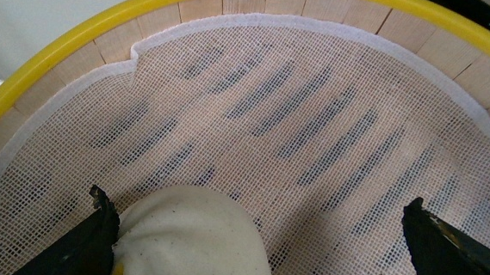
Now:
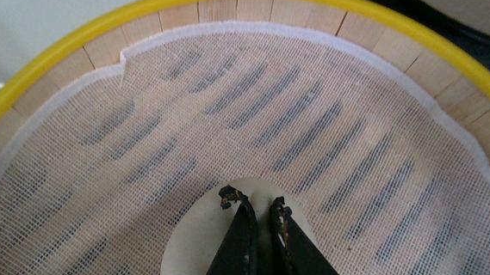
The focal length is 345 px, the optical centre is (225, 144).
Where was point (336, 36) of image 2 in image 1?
[375, 35]
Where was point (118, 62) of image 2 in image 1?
[129, 57]
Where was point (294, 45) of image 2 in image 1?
[324, 43]
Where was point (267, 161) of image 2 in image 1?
[291, 172]
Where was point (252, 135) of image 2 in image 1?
[275, 142]
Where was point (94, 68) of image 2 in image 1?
[104, 63]
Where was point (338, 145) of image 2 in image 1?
[370, 156]
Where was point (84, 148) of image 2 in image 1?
[89, 151]
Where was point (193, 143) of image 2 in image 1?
[209, 148]
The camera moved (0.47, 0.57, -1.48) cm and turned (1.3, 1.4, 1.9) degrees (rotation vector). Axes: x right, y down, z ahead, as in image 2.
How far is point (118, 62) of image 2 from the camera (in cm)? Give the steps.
Match in image 1: (129, 57)
Lens distortion: small
Corrected for the turn = (129, 57) rotated by (-1.3, -1.4, -1.9) degrees = (118, 68)
Shift in y = 68 - 62 = 6 px, too small to triangulate
Depth: about 14.9 cm
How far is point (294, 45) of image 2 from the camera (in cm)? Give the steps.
Match in image 1: (324, 43)
Lens distortion: small
Corrected for the turn = (324, 43) rotated by (-1.3, -1.4, -1.9) degrees = (311, 49)
Shift in x = 311 - 294 = 17 px
Pixels from centre = 311 - 225 = 86 px
Depth = (focal length * move right - pixels from centre * move ahead) / shift = (345 * 0.47 - 86 * (-1.48)) / 17 = (162.15 - (-127.28)) / 17 = 289.43 / 17 = 17.0 cm
